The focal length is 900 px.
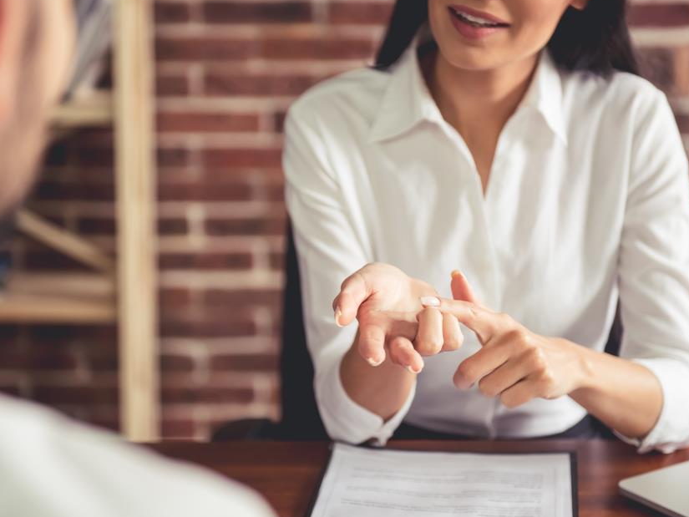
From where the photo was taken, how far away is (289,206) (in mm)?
1356

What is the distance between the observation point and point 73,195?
87.2 inches

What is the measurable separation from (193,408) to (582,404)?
4.45 feet

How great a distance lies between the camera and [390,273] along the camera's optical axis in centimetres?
109

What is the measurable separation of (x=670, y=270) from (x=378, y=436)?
18.3 inches

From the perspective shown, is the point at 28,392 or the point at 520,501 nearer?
the point at 520,501

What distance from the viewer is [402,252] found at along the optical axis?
53.4 inches

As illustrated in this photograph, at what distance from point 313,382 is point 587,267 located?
1.44 feet

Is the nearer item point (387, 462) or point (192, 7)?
point (387, 462)

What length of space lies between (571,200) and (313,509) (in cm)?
66

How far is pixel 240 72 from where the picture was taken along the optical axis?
2.15 metres

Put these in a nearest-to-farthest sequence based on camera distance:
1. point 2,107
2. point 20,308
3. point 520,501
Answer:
point 2,107
point 520,501
point 20,308

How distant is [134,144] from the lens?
199 cm

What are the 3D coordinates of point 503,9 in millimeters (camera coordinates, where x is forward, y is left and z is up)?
(1217, -213, 334)

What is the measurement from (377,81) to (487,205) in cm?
28

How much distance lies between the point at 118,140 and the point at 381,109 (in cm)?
79

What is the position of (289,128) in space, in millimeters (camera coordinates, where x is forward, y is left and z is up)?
(1404, 86, 202)

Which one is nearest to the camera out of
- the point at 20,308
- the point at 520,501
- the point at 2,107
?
the point at 2,107

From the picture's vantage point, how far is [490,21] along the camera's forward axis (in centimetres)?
123

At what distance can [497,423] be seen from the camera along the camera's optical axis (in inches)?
53.0

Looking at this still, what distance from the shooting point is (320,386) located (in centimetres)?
124

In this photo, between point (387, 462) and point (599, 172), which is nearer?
point (387, 462)

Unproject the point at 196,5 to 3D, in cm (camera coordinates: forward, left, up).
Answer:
(213, 35, 60)
